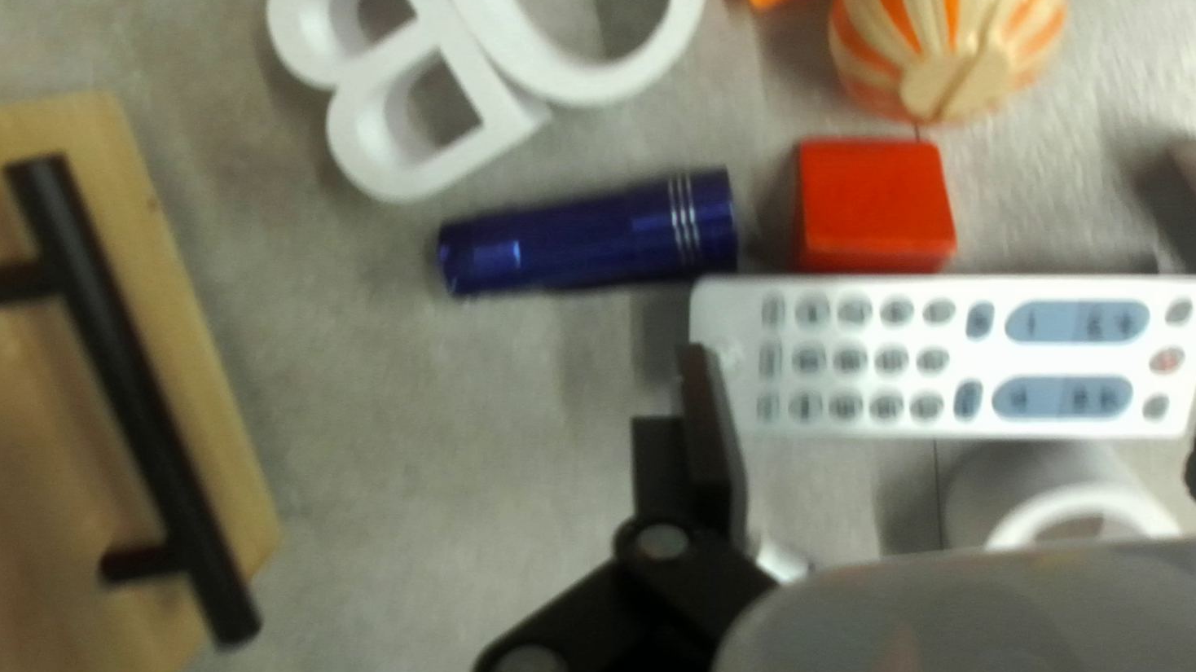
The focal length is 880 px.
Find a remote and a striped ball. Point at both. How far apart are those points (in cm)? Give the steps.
Remote: pixel (935, 354), depth: about 25.9 cm
Striped ball: pixel (951, 3), depth: about 20.4 cm
Offset in the image plane: about 8.3 cm
Depth offset = 25.9 - 20.4 = 5.5 cm
Straight-line distance = sqrt(offset in the image plane^2 + depth offset^2) = sqrt(8.3^2 + 5.5^2) = 10.0 cm
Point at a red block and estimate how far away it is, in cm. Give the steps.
Location: (875, 223)
Opposite edges: (798, 206), (949, 206)
Apparent span = 949 - 798 = 151 px
True span: about 4.0 cm
Depth = focal length * true span / apparent span = 880 * 4.0 / 151 = 23.3 cm
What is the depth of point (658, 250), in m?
0.26
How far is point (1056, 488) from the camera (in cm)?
25.3
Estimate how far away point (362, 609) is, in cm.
34.1
